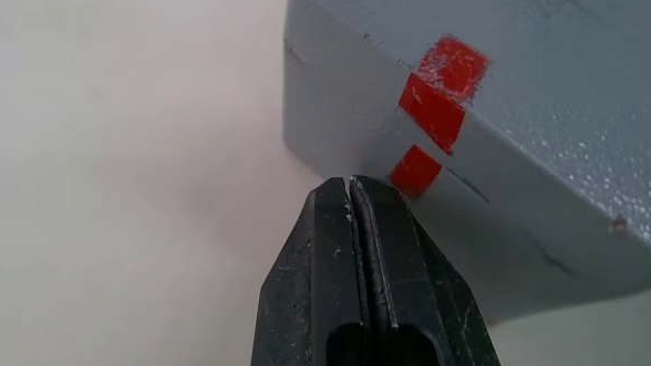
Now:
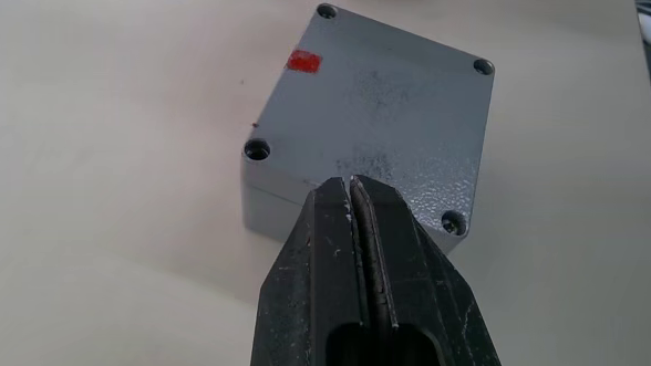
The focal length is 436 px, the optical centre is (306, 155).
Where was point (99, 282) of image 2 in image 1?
[134, 283]
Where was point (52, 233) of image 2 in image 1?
[65, 205]
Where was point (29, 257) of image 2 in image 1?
[30, 239]
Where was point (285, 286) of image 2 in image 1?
on the gripper
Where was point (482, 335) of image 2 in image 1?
on the gripper
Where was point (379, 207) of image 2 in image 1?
on the gripper
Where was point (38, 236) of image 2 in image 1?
[44, 207]
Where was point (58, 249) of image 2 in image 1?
[73, 229]
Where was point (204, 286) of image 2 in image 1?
hidden
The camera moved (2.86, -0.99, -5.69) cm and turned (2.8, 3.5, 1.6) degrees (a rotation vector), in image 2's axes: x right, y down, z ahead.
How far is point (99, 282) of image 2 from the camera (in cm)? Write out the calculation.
Match in image 1: (134, 283)
Lens distortion: small
Without the rotation = (134, 283) rotated by (-2.8, -3.5, -1.6) degrees = (103, 316)
Parallax in y = 316 - 282 = 34 px
Pixels from centre = 316 - 155 = 161 px
Depth = (focal length × move down - pixels from centre × move ahead) / parallax = (436 × (-0.99) - 161 × (-5.69)) / 34 = (-431.64 - (-916.09)) / 34 = 484.45 / 34 = 14.2 cm
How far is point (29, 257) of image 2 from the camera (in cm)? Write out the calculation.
Match in image 1: (30, 239)
Lens distortion: small
Without the rotation = (30, 239) rotated by (-2.8, -3.5, -1.6) degrees = (-9, 274)
Parallax in x = -9 - 29 = -38 px
Pixels from centre = -9 - 306 = -315 px
Depth = (focal length × move right - pixels from centre × move ahead) / parallax = (436 × 2.86 - (-315) × (-5.69)) / (-38) = (1246.96 - 1792.35) / (-38) = -545.39 / (-38) = 14.4 cm
